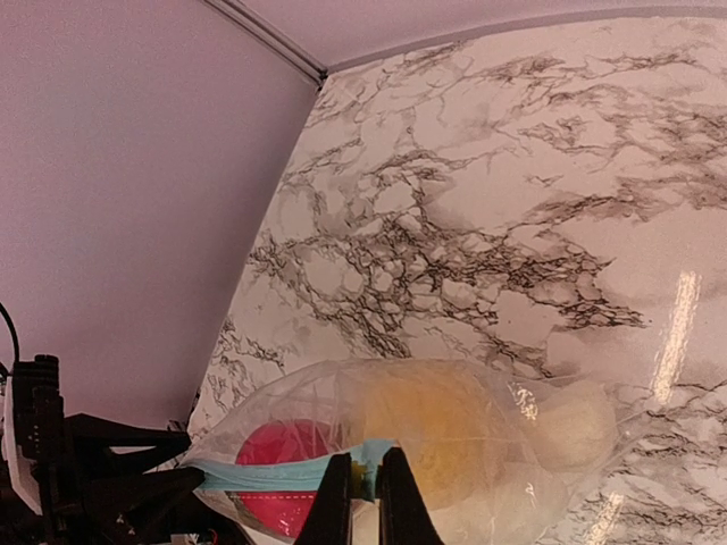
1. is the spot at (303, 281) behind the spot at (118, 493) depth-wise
yes
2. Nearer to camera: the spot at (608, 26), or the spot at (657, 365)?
the spot at (657, 365)
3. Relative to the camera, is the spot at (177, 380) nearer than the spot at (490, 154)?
no
